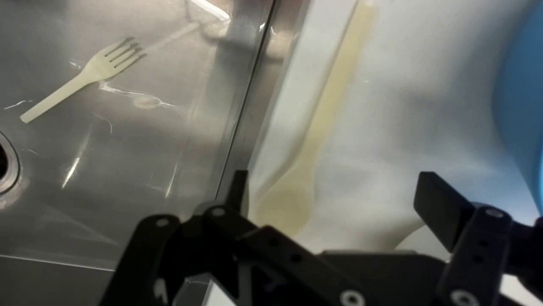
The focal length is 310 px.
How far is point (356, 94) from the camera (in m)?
0.173
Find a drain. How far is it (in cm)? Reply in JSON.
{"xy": [8, 156], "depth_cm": 34.6}
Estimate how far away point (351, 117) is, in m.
0.179
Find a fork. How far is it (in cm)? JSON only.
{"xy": [117, 56], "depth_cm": 30.7}
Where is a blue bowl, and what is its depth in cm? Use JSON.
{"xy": [517, 106], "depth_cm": 14.2}
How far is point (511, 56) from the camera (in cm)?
15.4
